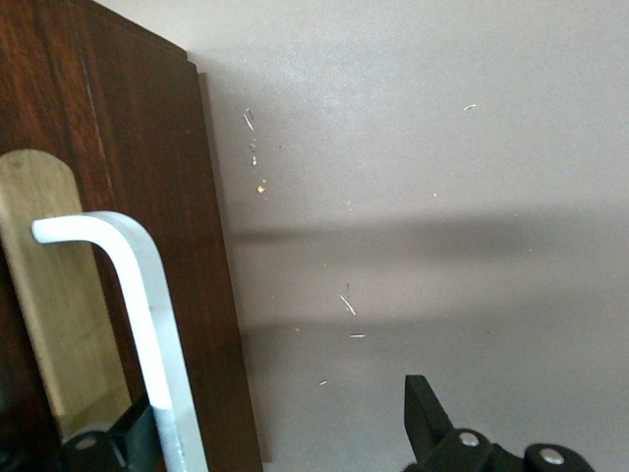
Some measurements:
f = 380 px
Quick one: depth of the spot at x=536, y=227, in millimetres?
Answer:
I'd estimate 235 millimetres.
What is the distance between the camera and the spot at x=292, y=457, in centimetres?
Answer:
Estimated at 30.7 centimetres.
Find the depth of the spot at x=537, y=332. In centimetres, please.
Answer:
Maybe 25.0 centimetres.
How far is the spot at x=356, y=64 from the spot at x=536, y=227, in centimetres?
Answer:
Roughly 15.0 centimetres in a straight line.
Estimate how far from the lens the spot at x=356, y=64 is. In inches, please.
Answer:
It's about 9.2 inches away.
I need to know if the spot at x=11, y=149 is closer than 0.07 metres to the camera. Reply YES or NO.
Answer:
NO
